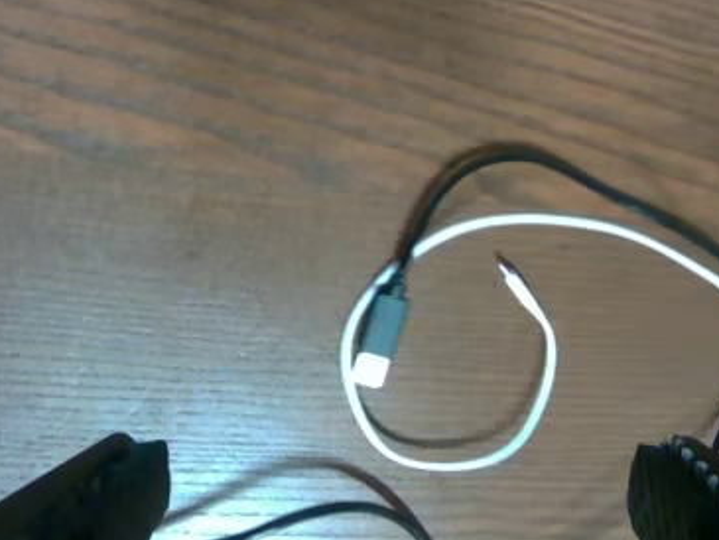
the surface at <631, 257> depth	30 cm
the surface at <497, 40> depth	27 cm
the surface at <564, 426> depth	31 cm
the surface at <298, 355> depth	27 cm
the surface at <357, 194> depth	27 cm
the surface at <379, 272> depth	27 cm
